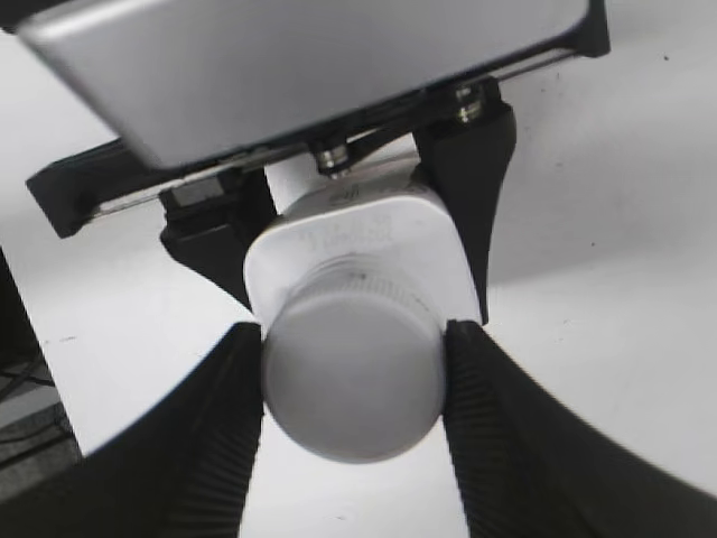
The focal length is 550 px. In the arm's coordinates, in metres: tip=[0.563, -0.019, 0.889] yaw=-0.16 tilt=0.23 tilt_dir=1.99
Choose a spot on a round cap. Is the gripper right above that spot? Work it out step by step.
Round cap: pixel (353, 382)
Spot straight below the gripper: (355, 363)
Gap right in the image ≈ 0.000 m
Gap up in the image ≈ 0.001 m
Image right, in the arm's axes = (cos(yaw), sin(yaw)) = (cos(-0.16), sin(-0.16)) = (0.987, -0.159)
Image up, in the arm's axes = (-sin(yaw), cos(yaw)) = (0.159, 0.987)
Move = gap right * image right + gap up * image up = 0.000 * (0.987, -0.159) + 0.001 * (0.159, 0.987) = (0.000, 0.001) m
Goal = tip + move = (0.563, -0.019) + (0.000, 0.001) = (0.563, -0.018) m
Distance to move = sqrt(0.000^2 + 0.001^2) = 0.001 m
Lined up (within 0.02 m)? 0.001 < 0.02, so yes
